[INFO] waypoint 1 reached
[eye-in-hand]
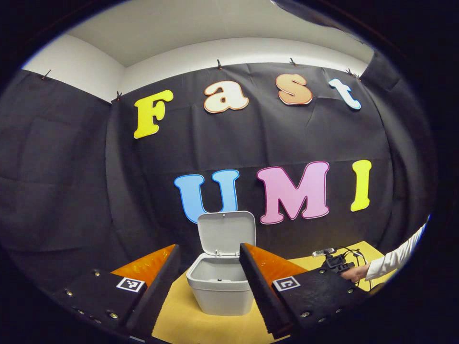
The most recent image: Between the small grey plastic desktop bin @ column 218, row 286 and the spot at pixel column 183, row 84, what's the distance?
Around 44.3 inches, point to point.
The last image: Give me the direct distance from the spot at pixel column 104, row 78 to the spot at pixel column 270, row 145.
I get 55.9 inches.
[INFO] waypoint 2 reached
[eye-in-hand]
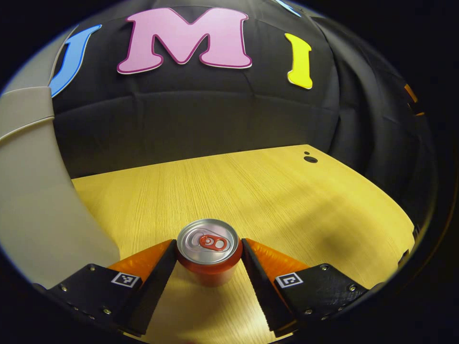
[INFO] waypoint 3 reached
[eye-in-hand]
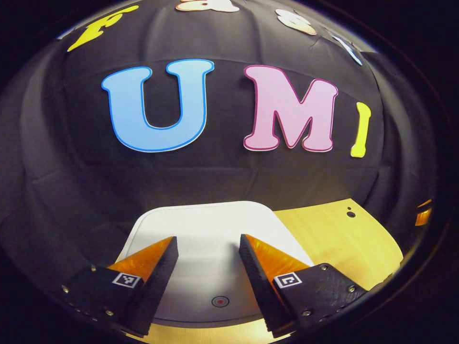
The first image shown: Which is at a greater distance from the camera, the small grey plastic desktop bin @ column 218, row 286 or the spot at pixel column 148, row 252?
The spot at pixel column 148, row 252, I'd say.
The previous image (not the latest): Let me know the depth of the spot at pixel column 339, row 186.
Close to 15.5 inches.
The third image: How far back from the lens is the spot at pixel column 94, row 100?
It's roughly 10.8 inches from the lens.
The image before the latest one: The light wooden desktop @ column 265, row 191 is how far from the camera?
Its depth is about 14.5 inches.
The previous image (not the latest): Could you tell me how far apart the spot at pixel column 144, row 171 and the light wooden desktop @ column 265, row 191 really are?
~14.0 inches
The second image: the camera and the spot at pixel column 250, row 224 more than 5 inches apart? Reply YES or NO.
YES
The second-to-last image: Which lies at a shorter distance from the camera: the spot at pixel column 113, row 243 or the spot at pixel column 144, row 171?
The spot at pixel column 113, row 243 is nearer.
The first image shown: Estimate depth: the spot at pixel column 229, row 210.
27.6 inches, roughly.
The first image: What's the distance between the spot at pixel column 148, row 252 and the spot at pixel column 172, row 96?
approx 43.6 inches
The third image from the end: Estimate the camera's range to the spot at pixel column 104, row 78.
Close to 27.8 inches.
